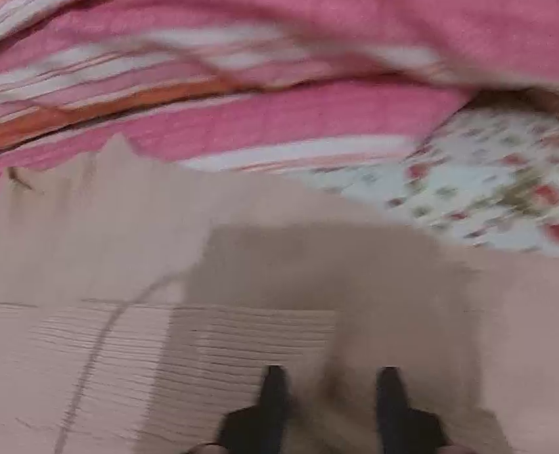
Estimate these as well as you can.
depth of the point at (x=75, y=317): 18 cm
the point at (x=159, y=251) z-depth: 21 cm
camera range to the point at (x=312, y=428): 11 cm
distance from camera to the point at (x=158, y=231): 22 cm
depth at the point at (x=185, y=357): 14 cm
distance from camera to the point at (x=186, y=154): 28 cm
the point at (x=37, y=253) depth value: 24 cm
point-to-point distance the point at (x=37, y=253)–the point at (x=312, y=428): 22 cm
